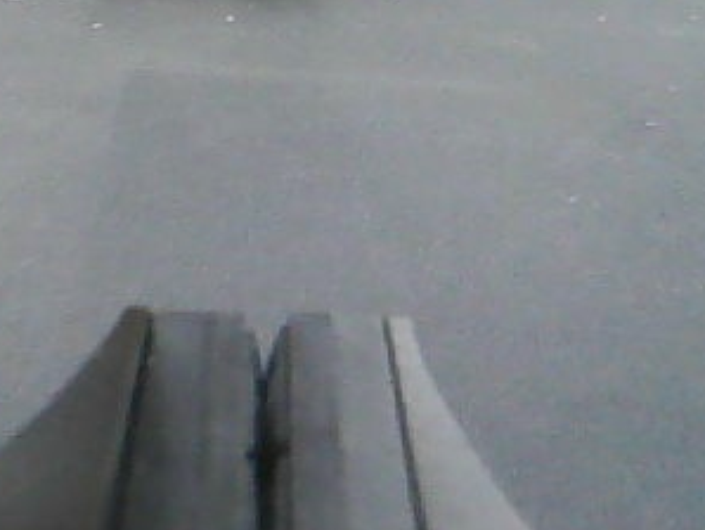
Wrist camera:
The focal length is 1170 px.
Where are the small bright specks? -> The small bright specks are on the grey surface.
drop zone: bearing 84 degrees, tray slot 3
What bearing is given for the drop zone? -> 84 degrees
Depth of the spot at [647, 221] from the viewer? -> About 507 millimetres.
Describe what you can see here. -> A blurry view of a plain grey surface with a few small bright specks, a dark patch at the top edge, and two grey gripper fingers at the bottom.
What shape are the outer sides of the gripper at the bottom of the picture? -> Curved, flaring outward
